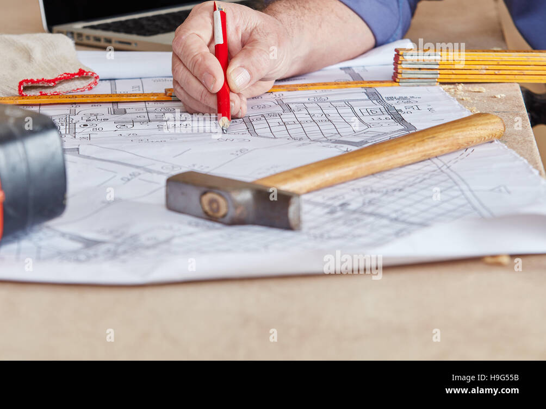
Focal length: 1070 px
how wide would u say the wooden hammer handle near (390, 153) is The width across the wooden hammer handle near (390, 153) works out to 24 mm.
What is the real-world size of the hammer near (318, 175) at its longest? The estimate for the length of the hammer near (318, 175) is 279 mm.
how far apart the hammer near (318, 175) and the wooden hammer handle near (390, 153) The real-world distance between the hammer near (318, 175) and the wooden hammer handle near (390, 153) is approximately 75 mm.
